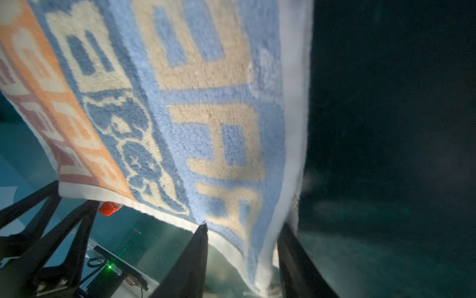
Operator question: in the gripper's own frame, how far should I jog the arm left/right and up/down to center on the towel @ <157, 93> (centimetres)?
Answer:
Move 3 centimetres left and 7 centimetres up.
